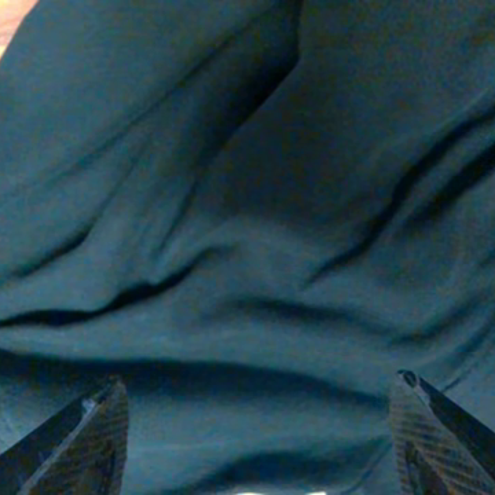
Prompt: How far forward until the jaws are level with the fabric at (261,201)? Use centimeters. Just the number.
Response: 12.7

